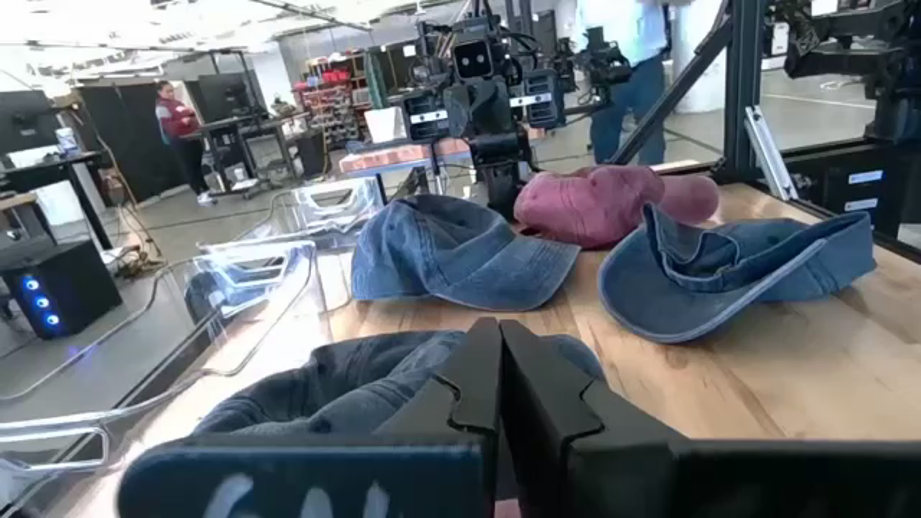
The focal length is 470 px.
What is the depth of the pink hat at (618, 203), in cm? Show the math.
Actual size ~ 27.2 cm
Edges: (515, 216), (717, 192)
Apparent size = sqrt((717 - 515)**2 + (216 - 192)**2) = 203 px
Depth = focal length * actual size / apparent size = 470 * 27.2 / 203 = 63.0 cm
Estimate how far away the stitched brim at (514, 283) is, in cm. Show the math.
Actual size ~ 7.0 cm
Edges: (495, 255), (531, 309)
Apparent size = sqrt((531 - 495)**2 + (309 - 255)**2) = 65 px
Depth = focal length * actual size / apparent size = 470 * 7.0 / 65 = 50.6 cm
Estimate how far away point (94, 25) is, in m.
3.375
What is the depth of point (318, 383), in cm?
31.4
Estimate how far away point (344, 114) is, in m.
3.975
